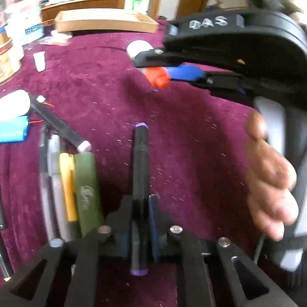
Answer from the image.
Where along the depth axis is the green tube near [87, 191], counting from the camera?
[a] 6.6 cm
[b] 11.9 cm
b
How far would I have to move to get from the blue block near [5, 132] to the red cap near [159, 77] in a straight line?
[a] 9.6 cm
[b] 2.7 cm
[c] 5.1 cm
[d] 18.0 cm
d
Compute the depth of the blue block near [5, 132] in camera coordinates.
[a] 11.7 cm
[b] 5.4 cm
a
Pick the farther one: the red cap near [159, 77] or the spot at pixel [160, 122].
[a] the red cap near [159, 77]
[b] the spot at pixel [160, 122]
b
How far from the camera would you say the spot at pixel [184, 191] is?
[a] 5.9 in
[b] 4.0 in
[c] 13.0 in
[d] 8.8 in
a
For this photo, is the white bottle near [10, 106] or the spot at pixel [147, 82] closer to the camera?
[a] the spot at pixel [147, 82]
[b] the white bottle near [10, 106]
b
